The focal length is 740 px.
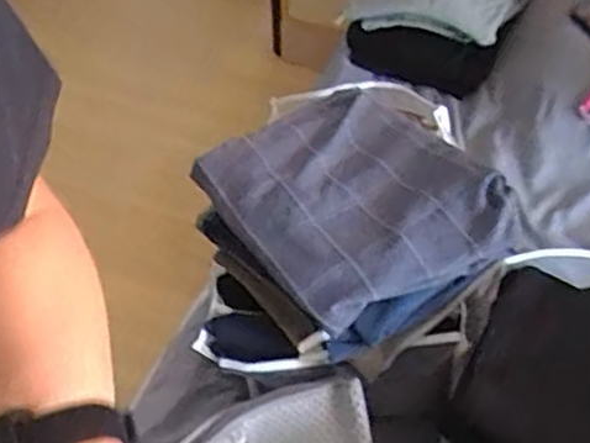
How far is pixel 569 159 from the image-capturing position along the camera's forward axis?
1142 millimetres

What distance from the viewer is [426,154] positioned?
85.1 cm

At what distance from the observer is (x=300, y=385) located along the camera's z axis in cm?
73.7

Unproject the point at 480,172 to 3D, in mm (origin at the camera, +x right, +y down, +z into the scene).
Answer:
(205, -54, 797)

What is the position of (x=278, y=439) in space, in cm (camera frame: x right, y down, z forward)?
(-1.6, 21.7, 74.3)

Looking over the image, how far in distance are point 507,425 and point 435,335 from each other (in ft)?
0.422

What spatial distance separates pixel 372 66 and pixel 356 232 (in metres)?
0.706

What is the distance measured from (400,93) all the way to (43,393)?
2.437 feet

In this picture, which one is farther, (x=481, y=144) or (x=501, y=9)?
(x=501, y=9)

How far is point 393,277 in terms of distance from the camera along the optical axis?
2.290 feet

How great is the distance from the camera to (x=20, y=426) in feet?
1.160

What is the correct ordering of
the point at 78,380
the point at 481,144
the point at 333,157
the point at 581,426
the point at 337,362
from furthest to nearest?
the point at 481,144 → the point at 333,157 → the point at 337,362 → the point at 581,426 → the point at 78,380

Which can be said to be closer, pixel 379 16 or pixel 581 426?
pixel 581 426

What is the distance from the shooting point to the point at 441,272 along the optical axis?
70.9cm

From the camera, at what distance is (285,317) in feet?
2.500

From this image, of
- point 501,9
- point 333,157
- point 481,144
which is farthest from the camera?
point 501,9

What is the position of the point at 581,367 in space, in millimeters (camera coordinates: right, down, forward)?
(284, 144, 712)

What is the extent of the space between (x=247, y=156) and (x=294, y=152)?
5.8cm

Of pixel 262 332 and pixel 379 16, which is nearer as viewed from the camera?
pixel 262 332

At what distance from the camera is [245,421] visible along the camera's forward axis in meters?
0.739

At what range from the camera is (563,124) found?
113.1cm

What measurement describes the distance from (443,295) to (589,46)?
0.758 metres

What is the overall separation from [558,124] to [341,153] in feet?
1.595
